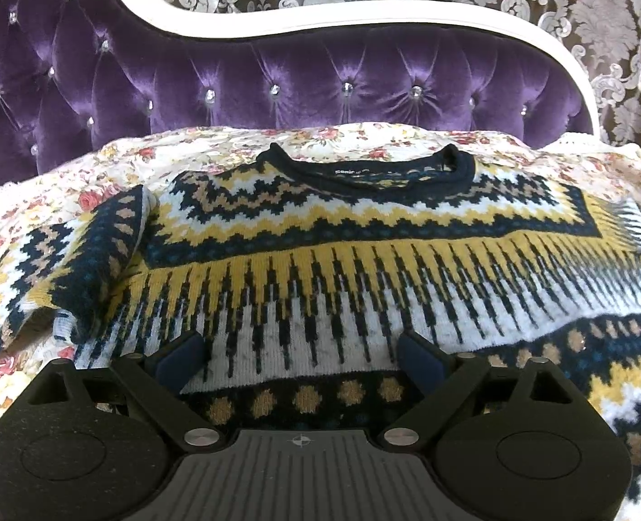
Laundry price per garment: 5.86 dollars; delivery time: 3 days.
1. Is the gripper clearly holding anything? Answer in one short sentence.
No, its jaws are open with nothing gripped between them.
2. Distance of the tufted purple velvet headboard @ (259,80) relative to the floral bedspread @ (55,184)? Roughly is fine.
280 millimeters.
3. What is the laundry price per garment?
5.86 dollars
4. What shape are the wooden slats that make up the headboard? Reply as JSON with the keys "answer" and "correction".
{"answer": null, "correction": "The headboard has no wooden slats in view; it is padded, tufted fabric with shiny buttons."}
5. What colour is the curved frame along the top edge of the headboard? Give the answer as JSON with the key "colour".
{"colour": "white"}
